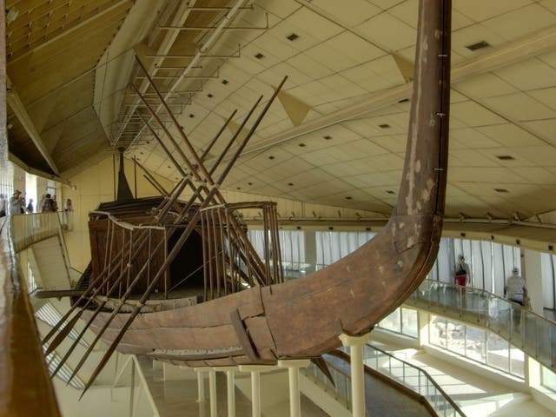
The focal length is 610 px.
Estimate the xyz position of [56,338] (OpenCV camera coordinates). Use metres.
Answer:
(-2.91, 1.71, 8.09)

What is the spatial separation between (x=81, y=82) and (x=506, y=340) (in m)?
10.2

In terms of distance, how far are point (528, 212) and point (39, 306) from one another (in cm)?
1285

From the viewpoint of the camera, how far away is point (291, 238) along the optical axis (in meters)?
29.5

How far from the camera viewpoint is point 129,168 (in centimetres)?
3581

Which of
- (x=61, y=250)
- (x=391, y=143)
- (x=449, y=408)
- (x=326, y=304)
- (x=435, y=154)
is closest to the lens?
(x=435, y=154)

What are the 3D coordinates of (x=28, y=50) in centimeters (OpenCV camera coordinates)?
(-313, -198, 769)

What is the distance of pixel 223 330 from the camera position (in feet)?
20.3

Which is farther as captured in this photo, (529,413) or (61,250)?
(61,250)

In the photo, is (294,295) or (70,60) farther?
(70,60)

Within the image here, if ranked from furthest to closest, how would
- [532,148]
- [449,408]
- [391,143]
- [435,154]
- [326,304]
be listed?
[391,143], [532,148], [449,408], [326,304], [435,154]

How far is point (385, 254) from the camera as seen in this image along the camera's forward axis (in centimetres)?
397

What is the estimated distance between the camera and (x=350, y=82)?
1089 centimetres

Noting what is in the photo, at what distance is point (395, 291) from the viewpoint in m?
3.96

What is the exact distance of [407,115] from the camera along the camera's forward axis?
36.1ft

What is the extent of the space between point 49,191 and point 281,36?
27.4 m

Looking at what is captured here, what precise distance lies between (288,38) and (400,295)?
290 inches

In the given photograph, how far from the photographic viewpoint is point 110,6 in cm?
825

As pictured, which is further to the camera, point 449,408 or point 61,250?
point 61,250

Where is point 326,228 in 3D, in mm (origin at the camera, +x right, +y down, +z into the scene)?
(1847, 749, 23516)

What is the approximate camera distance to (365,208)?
21.4 meters

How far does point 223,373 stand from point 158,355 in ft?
27.5

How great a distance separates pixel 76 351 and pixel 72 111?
8720 millimetres
